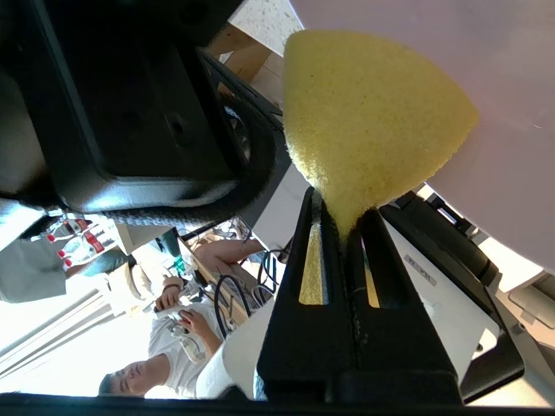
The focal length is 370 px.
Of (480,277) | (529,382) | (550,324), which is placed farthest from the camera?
(550,324)

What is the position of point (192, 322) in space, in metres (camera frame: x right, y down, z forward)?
(-0.429, 0.582, 1.922)

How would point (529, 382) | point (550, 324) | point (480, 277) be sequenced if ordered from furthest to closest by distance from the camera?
1. point (550, 324)
2. point (480, 277)
3. point (529, 382)

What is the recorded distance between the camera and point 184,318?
194.2cm

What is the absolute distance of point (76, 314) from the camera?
4.598m

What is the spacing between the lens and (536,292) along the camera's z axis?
3.871 feet

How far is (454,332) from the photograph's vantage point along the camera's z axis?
1.104 ft

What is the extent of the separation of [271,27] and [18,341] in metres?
5.176

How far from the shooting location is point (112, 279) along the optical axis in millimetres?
4363

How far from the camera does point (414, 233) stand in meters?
0.401

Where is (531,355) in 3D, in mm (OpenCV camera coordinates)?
(249, 145, 348)

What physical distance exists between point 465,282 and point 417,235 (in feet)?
0.228

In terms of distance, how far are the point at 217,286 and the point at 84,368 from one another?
3293 millimetres

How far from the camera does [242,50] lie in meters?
1.445

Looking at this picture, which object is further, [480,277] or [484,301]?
[480,277]

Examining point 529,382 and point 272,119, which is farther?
point 272,119

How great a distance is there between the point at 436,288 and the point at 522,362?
0.104 m

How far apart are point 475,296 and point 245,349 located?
26.3 centimetres

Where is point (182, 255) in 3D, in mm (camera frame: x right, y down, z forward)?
(-493, 244, 1975)

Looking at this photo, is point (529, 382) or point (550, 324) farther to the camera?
point (550, 324)

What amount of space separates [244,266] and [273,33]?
1.733m

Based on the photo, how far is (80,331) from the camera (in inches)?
176.14

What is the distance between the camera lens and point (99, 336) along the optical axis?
441.8cm
